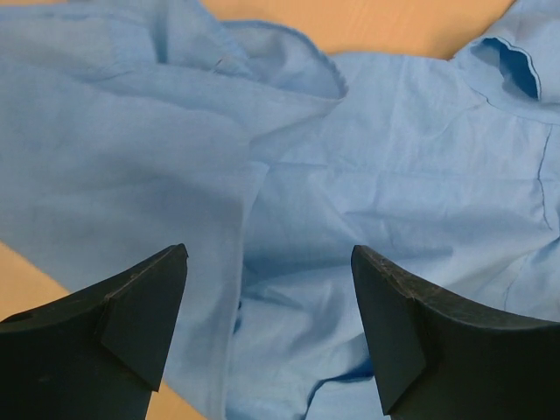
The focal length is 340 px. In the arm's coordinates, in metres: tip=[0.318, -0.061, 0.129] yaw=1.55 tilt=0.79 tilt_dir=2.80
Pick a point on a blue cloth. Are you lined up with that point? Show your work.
Blue cloth: at (162, 124)
Going straight down, the gripper lands at: (245, 230)
Error right in the image ≈ -0.042 m
Error up in the image ≈ 0.059 m
Image right, in the arm's axes = (cos(yaw), sin(yaw)) = (cos(1.55), sin(1.55)) = (0.021, 1.000)
Image up, in the arm's axes = (-sin(yaw), cos(yaw)) = (-1.000, 0.021)
Move = error right × image right + error up × image up = -0.042 × (0.021, 1.000) + 0.059 × (-1.000, 0.021) = (-0.060, -0.041) m
New position = tip + move = (0.318, -0.061) + (-0.060, -0.041) = (0.258, -0.102) m
Length of the move = √((-0.060)² + (-0.041)²) = 0.073 m
Lined up (within 0.02 m)? 0.073 ≥ 0.02, so no
